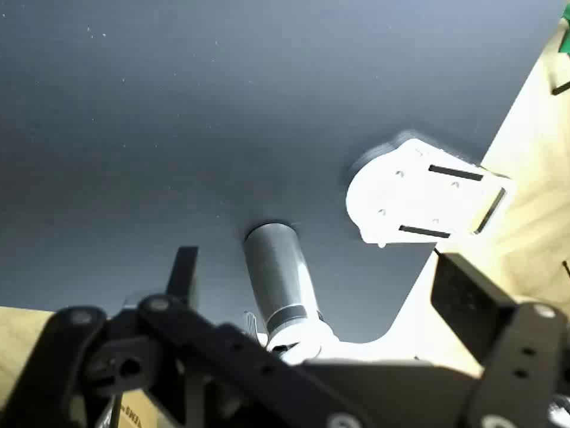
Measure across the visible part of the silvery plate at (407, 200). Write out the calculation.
Actual size ≈ 16.8 cm
Edges: (403, 242), (448, 151)
Apparent size = √((448 - 403)² + (242 - 151)²) = 102 px
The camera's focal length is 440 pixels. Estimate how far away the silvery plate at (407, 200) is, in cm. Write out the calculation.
Depth = focal length × actual size / apparent size = 440 × 16.8 / 102 = 72.5 cm
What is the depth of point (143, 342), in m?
0.11
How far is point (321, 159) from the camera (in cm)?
67.9
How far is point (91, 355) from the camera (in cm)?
9.7
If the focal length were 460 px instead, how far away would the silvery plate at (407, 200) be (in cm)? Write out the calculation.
Depth = focal length × actual size / apparent size = 460 × 16.8 / 102 = 75.8 cm
